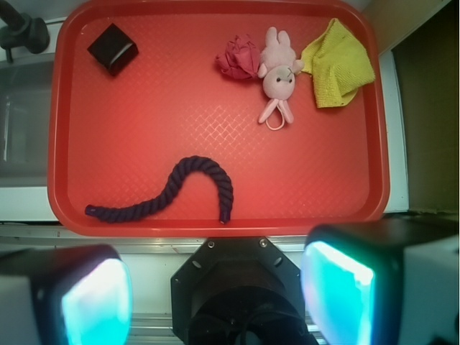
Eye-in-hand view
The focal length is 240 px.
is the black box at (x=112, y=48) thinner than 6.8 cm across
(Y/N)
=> Y
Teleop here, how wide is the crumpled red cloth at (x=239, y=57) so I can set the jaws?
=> 5.0 cm
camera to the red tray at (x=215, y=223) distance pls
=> 26.6 cm
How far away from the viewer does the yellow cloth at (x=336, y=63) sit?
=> 26.4 cm
